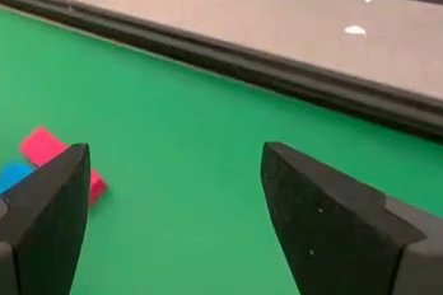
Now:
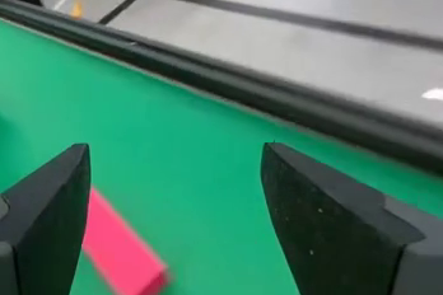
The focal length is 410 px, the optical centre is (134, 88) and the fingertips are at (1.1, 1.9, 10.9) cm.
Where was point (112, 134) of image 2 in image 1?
[66, 93]
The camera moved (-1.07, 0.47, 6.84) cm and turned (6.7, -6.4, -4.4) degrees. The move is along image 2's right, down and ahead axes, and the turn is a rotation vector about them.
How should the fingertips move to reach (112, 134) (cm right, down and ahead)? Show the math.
In image 1: (66, 93)
Lens distortion: small
Corrected for the turn = (66, 93) rotated by (-6.7, 6.4, 4.4) degrees = (110, 137)
Shift in y = 137 - 134 = 3 px, too small to triangulate
Depth by eye ~ 31.2 cm
Right of the camera = (x - centre x) * depth / focal length = (112 - 134) * 31.2 / 410 = -1.7 cm
Down from the camera = (y - centre y) * depth / focal length = (134 - 88) * 31.2 / 410 = 3.5 cm
From the fingertips = (right, down, depth) - fingertips = (-1.7, 3.5, 31.2) - (1.1, 1.9, 10.9) = (-2.8, 1.6, 20.3) cm
Between the fingers? no
